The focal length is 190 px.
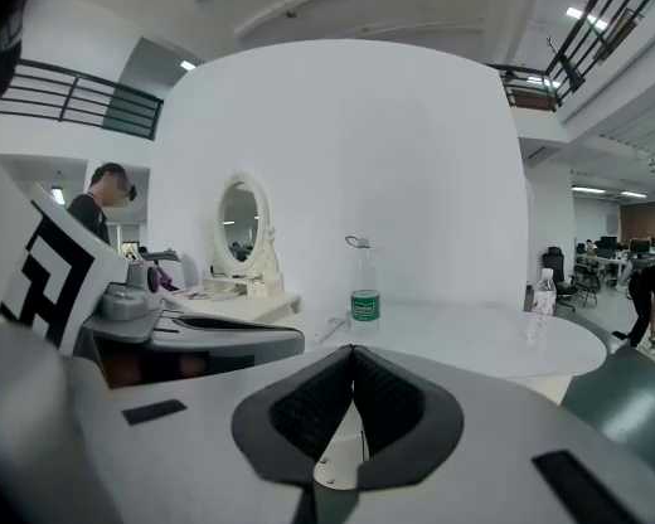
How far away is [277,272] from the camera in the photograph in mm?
1228

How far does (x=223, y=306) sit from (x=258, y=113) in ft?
4.29

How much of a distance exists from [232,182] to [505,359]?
174.3 cm

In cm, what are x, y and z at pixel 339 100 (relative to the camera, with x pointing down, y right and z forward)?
(-92.3, 3.9, 88.8)

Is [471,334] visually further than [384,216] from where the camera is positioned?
No

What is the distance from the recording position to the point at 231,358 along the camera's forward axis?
105mm

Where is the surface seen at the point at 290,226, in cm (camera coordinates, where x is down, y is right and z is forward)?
(-21.5, -22.6, 114.2)

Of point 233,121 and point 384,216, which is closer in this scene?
point 384,216

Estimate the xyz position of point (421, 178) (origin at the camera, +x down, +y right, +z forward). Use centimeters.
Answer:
(-40.0, 43.5, 78.3)

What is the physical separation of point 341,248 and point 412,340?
0.60 meters

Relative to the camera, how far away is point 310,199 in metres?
1.06

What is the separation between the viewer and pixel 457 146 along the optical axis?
0.69m

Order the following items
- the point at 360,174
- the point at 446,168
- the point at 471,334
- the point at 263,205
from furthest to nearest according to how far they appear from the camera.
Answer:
the point at 263,205
the point at 360,174
the point at 446,168
the point at 471,334

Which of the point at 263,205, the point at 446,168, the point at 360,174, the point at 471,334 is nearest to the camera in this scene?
the point at 471,334

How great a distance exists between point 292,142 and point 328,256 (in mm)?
728

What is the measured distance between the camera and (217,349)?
0.10m

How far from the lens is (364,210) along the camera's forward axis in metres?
0.93

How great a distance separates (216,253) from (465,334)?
1713mm

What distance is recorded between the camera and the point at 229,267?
142.9 cm

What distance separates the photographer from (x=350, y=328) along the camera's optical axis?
27.06 inches

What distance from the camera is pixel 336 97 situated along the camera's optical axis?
89.2 cm

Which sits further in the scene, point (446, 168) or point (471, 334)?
point (446, 168)

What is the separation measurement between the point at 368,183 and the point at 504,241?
725 mm
